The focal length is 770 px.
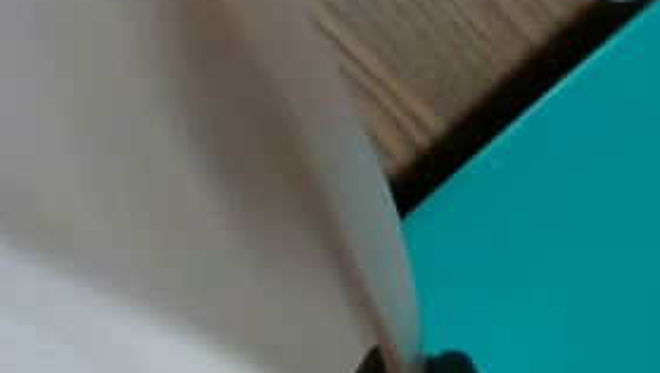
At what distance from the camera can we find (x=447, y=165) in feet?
0.925

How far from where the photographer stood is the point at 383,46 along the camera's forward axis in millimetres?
248

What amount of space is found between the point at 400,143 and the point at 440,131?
0.60 inches

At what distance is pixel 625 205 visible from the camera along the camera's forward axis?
0.311 m

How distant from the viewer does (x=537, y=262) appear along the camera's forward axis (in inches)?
12.54

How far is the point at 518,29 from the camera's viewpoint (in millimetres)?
256

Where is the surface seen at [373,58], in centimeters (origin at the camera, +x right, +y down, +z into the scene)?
(1.5, -4.2, 25.1)

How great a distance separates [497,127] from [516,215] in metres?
0.042

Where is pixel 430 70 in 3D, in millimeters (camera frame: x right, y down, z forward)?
(35, -39, 257)

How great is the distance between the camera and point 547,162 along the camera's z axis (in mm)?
288

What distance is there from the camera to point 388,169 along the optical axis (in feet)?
0.914

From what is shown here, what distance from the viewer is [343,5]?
9.35 inches

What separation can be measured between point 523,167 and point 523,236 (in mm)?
35

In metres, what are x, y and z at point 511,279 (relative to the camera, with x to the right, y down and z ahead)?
(0.076, 0.038, 0.321)

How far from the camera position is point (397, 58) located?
0.252m
